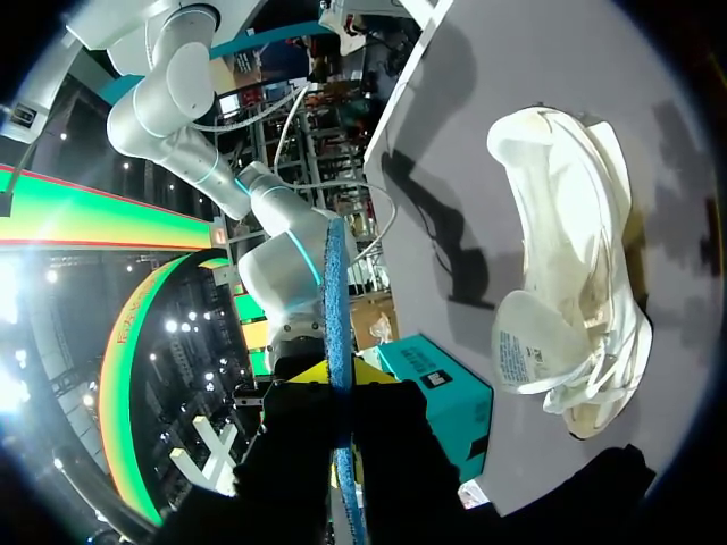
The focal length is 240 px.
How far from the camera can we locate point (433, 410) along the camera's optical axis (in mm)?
345

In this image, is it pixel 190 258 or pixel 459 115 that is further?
pixel 190 258

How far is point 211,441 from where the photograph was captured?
395.6 cm

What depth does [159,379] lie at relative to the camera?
137.16 inches

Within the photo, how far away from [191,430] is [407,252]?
6.54 metres

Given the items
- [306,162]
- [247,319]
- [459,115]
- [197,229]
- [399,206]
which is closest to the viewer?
[459,115]

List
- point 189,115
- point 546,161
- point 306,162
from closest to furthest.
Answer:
point 546,161
point 189,115
point 306,162

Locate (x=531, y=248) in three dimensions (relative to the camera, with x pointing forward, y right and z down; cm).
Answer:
(14.1, 13.1, -1.6)

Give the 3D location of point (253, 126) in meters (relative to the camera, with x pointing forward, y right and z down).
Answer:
(2.020, -1.024, -1.486)

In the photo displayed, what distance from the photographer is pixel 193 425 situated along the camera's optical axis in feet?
13.03

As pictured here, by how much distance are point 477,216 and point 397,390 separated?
0.32m

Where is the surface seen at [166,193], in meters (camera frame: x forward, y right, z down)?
(4.666, -4.880, -2.003)

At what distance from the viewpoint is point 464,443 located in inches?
13.37

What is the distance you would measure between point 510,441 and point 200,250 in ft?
21.61

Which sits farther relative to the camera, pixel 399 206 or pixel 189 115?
pixel 399 206

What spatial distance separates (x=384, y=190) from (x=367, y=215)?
1.79m

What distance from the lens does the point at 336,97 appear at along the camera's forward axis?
2.26m

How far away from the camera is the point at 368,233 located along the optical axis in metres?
2.55

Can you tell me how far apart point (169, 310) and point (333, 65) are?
6.03 m

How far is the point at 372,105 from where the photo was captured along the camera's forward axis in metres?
2.25

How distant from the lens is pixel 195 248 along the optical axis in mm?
5229

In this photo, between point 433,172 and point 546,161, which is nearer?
point 546,161

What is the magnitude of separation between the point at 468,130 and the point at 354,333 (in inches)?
117.57
